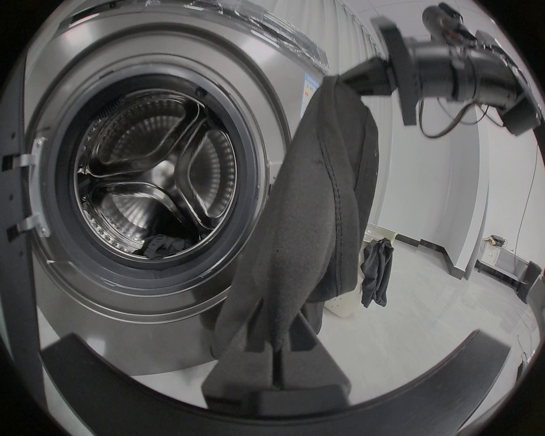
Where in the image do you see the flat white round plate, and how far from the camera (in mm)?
No flat white round plate visible.

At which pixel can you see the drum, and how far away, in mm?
(148, 164), 328 millimetres

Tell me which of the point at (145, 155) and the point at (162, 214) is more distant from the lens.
point at (162, 214)

